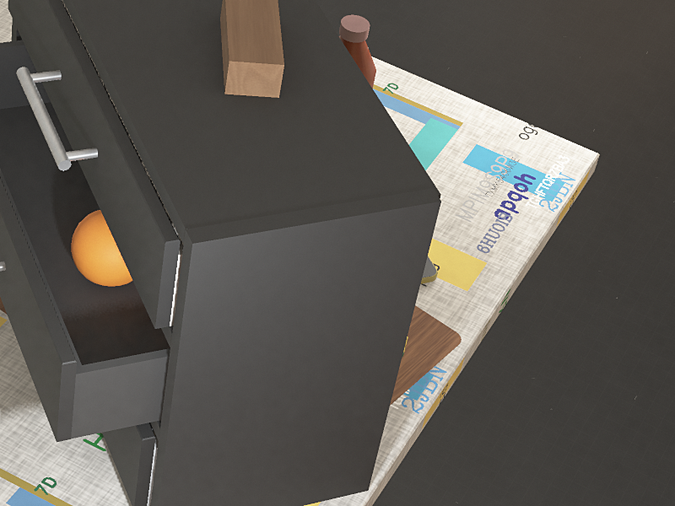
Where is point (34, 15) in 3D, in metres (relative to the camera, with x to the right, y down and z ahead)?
(-0.268, -0.210, 1.602)

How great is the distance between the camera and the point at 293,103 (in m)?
1.469

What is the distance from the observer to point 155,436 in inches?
60.26

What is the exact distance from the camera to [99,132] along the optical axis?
1.470 metres

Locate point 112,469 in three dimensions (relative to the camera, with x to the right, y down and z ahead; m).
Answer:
(-0.201, 0.193, 1.617)

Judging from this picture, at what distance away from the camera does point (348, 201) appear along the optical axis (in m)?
1.391

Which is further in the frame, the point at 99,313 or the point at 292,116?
the point at 99,313

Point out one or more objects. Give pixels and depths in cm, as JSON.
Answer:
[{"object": "block", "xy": [251, 47], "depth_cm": 146.0}]

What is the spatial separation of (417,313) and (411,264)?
0.382 meters

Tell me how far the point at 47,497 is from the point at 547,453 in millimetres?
1316

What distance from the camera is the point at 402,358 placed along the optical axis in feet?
5.816

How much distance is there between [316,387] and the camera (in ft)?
4.946

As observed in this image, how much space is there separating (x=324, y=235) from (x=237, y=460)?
0.255m

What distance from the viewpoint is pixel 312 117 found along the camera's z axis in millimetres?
1459

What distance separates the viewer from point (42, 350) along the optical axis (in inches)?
57.22

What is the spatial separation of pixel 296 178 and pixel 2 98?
46.0cm

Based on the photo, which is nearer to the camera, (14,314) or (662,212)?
(14,314)
